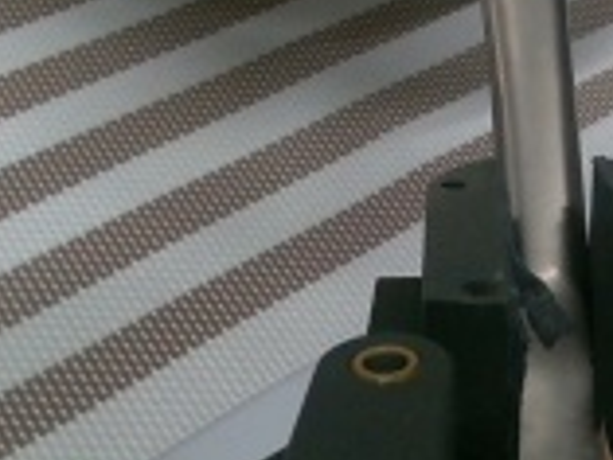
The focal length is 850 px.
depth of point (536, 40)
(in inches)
3.9

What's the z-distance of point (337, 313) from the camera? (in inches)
6.9

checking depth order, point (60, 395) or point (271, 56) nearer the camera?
point (60, 395)

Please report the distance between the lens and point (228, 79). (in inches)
8.0

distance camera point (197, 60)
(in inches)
8.1

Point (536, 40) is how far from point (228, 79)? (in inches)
4.5

